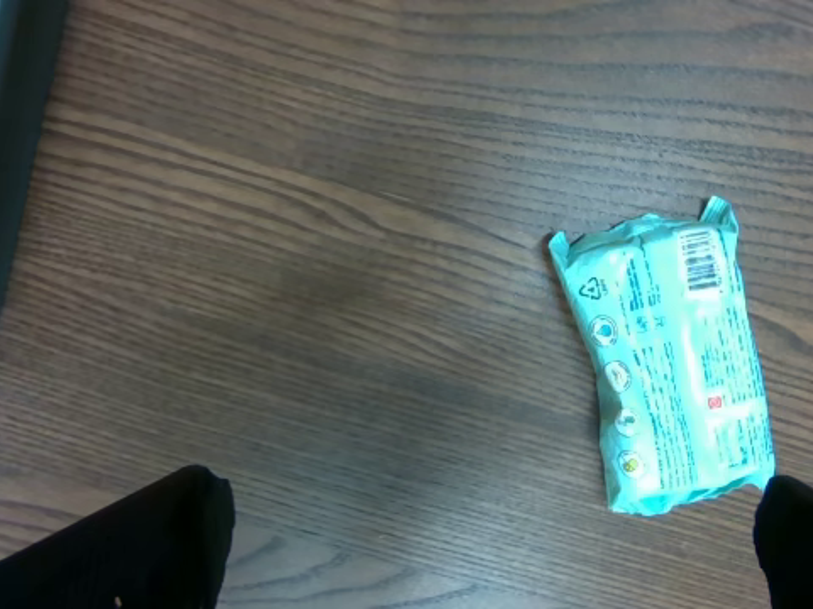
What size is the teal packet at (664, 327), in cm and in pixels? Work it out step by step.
Real span ≈ 12.1 cm
Endpoints: (639, 219), (704, 498)
Span in pixels = √((704 − 639)² + (498 − 219)²) = 286 px
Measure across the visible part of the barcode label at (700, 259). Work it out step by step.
Real span ≈ 2.5 cm
Endpoints: (696, 233), (705, 293)
Span in pixels = √((705 − 696)² + (293 − 233)²) = 61 px
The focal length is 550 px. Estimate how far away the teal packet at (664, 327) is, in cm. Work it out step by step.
Distance from the camera = focal length × real span ÷ span in pixels = 550 × 12.1 ÷ 286 = 23.3 cm
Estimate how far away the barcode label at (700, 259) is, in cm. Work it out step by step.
Distance from the camera = focal length × real span ÷ span in pixels = 550 × 2.5 ÷ 61 = 22.5 cm
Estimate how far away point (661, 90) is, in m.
0.238
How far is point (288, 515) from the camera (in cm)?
25.2
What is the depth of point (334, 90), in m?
0.233
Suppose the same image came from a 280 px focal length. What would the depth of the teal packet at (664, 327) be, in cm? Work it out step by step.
Distance from the camera = focal length × real span ÷ span in pixels = 280 × 12.1 ÷ 286 = 11.8 cm
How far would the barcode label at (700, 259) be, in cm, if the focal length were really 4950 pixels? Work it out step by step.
Distance from the camera = focal length × real span ÷ span in pixels = 4950 × 2.5 ÷ 61 = 202.9 cm
